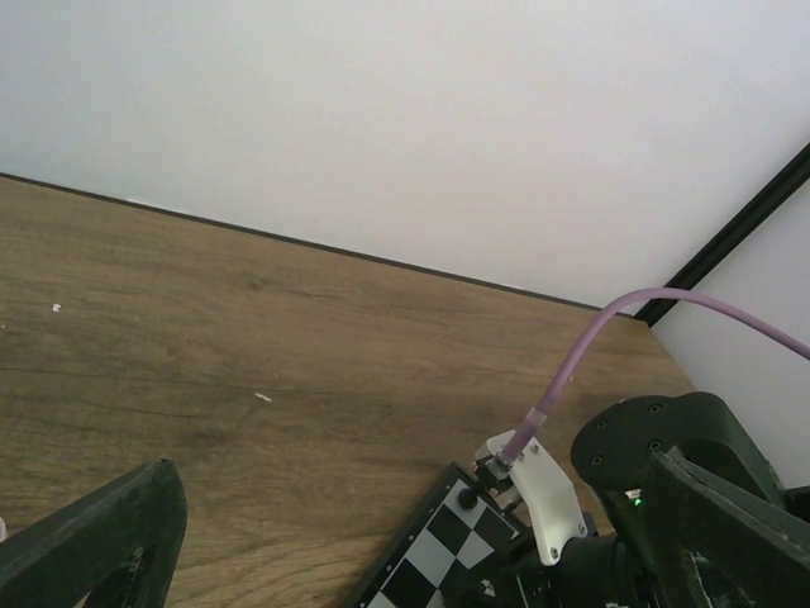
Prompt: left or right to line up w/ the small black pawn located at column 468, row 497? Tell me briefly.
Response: Hmm, right.

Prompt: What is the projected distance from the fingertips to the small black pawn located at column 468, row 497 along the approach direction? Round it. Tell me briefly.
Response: 25 centimeters more.

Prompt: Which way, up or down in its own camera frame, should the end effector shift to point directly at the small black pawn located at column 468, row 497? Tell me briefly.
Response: Down, in its own frame.

